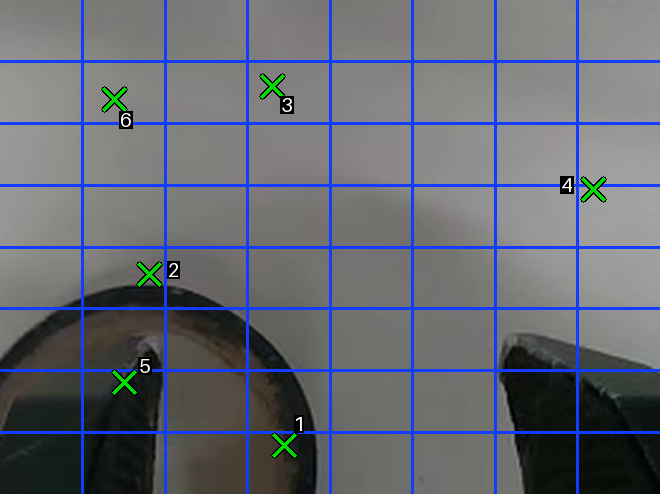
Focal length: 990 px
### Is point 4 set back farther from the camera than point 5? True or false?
true

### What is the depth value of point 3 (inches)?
5.0

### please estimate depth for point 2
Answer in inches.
4.7

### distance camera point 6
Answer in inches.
4.9

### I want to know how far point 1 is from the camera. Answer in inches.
4.5

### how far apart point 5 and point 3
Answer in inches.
1.9

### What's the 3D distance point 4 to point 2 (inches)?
2.2

